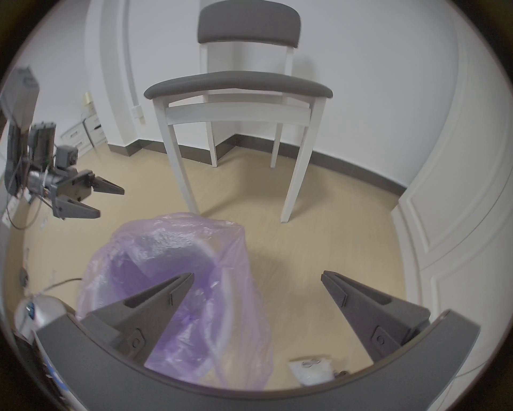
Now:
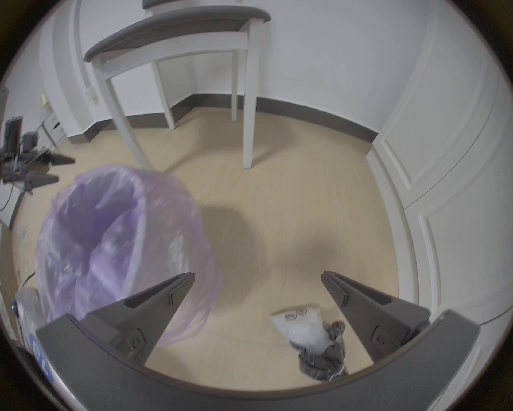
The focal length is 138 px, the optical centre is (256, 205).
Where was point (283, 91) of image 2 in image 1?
[321, 143]
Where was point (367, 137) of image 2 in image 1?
[394, 190]
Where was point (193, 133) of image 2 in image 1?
[234, 175]
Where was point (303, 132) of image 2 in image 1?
[335, 185]
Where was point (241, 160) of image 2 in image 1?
[279, 214]
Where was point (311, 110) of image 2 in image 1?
[344, 163]
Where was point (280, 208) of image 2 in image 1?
[311, 266]
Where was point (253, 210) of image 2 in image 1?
[287, 265]
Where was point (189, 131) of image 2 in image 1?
[230, 172]
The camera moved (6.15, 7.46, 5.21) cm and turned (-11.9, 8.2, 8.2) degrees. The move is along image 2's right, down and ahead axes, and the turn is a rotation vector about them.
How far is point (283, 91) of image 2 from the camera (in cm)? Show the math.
Same point in image 1: (321, 143)
Lens distortion: too large to triangulate
Estimated depth ≈ 61.1 cm
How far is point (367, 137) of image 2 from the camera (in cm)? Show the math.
Same point in image 1: (394, 190)
Lens distortion: too large to triangulate
Estimated depth ≈ 68.8 cm
